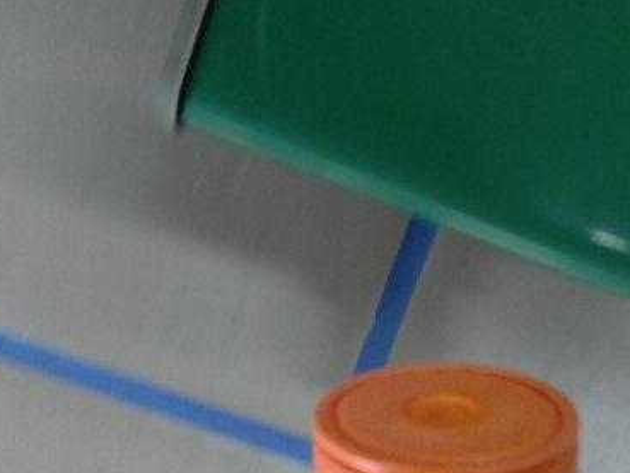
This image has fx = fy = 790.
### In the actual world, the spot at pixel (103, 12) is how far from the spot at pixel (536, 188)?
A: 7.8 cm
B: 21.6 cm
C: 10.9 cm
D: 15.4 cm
D: 15.4 cm

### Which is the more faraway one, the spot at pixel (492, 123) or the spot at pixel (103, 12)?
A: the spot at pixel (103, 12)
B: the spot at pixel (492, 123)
A: the spot at pixel (103, 12)

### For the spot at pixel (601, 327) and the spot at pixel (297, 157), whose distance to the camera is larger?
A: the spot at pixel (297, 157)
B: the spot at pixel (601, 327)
B: the spot at pixel (601, 327)

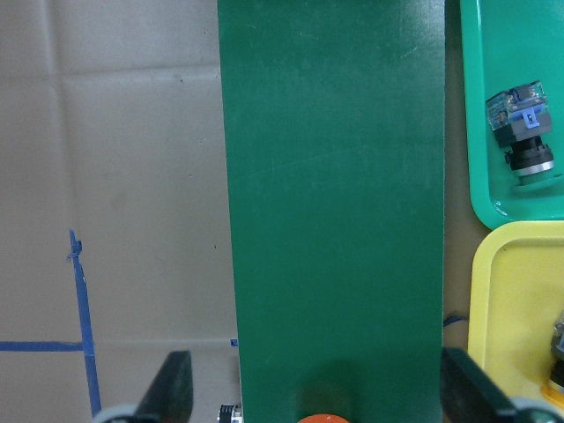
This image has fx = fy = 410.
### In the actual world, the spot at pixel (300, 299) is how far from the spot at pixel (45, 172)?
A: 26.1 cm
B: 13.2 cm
A: 26.1 cm

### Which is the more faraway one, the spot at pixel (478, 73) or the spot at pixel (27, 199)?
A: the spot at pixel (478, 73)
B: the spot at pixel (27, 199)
B: the spot at pixel (27, 199)

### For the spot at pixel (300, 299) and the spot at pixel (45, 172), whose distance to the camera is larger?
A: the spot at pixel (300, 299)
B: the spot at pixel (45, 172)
B: the spot at pixel (45, 172)

